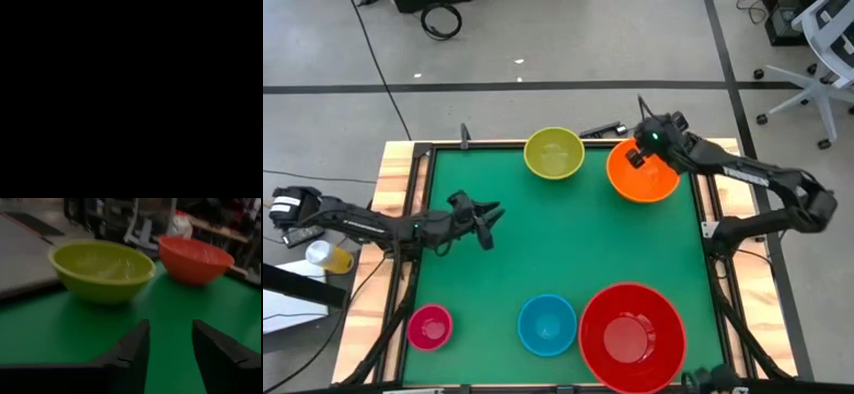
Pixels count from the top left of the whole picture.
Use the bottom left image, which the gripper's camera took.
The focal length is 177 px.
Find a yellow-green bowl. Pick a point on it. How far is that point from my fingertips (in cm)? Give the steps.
Where the fingertips would meet: pixel (173, 328), depth ≈ 11.0 cm
Yellow-green bowl: pixel (102, 269), depth ≈ 39.2 cm
Forward = object depth - fingertip depth = 39.2 - 11.0 = 28.2 cm
Right of the fingertips ≈ -13.2 cm
Down from the fingertips ≈ -8.2 cm
Total distance = √(forward² + right² + down²) = √(28.2² + (-13.2)² + (-8.2)²) = 32.2 cm
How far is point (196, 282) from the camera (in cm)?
49.1
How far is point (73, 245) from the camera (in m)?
0.35
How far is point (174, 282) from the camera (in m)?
0.51
